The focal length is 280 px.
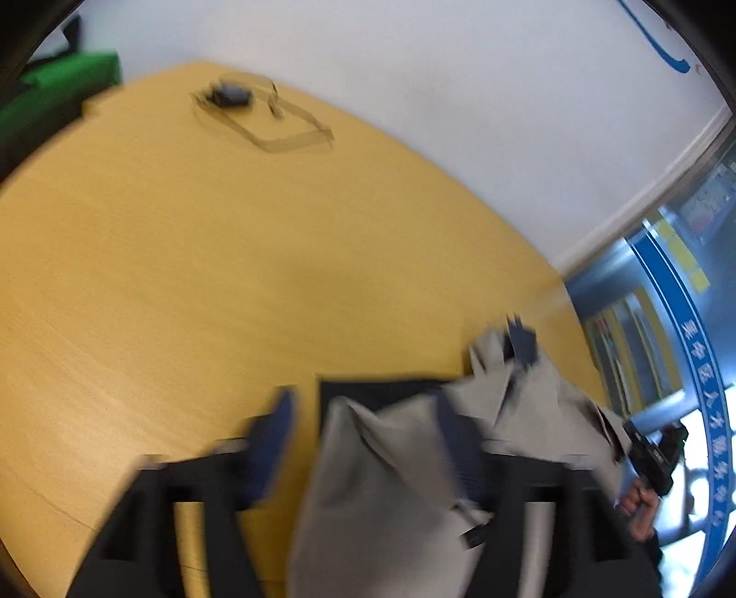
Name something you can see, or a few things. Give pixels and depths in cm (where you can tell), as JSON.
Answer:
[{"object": "white wall", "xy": [414, 92], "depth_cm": 52.6}, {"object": "hanger", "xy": [275, 120]}, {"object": "grey garment", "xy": [381, 482]}, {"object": "yellow table", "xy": [183, 275], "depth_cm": 17.5}]

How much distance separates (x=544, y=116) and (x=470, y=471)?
858 mm

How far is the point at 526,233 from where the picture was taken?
843mm

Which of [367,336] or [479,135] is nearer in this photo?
[367,336]

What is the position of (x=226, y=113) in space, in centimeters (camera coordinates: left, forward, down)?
(20.3, 29.5, -29.1)

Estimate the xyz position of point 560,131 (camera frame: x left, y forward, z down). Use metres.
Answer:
(-0.548, 0.528, -0.517)

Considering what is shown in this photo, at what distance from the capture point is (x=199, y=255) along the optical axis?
0.619ft

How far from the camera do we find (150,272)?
15.9 cm

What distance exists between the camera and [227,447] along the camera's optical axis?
72 mm

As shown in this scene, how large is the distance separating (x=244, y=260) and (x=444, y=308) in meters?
0.225

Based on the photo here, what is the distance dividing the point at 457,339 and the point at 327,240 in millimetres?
180

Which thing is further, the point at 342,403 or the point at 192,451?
the point at 342,403

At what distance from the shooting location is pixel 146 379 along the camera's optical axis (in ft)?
0.430

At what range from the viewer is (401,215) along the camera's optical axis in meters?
0.381

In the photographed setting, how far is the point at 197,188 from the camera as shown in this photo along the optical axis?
21.3 cm

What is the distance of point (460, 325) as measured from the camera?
327mm

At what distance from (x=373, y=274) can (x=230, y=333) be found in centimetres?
15.6
